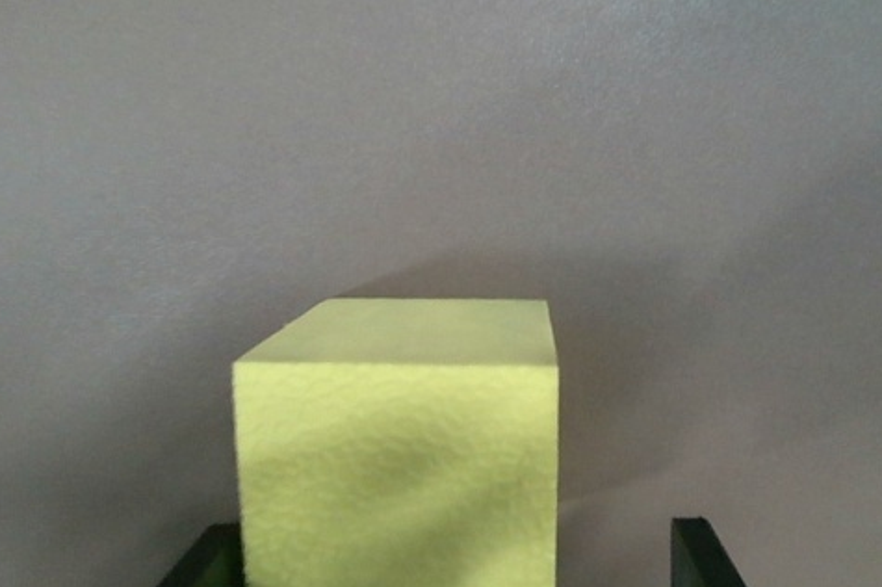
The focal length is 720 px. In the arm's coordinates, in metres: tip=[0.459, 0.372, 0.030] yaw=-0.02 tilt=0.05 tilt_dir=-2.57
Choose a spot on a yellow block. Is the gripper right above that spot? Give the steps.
Yellow block: pixel (405, 480)
Going straight down, the gripper lands at: (462, 530)
Gap right in the image ≈ -0.006 m
Gap up in the image ≈ 0.029 m
Image right, in the arm's axes = (cos(yaw), sin(yaw)) = (cos(-0.02), sin(-0.02)) = (1.000, -0.020)
Image up, in the arm's axes = (-sin(yaw), cos(yaw)) = (0.020, 1.000)
Move = gap right × image right + gap up × image up = -0.006 × (1.000, -0.020) + 0.029 × (0.020, 1.000) = (-0.005, 0.029) m
New position = tip + move = (0.459, 0.372) + (-0.005, 0.029) = (0.454, 0.401) m
Distance to move = √((-0.005)² + 0.029²) = 0.029 m
Lined up (within 0.02 m)? 0.029 ≥ 0.02, so no
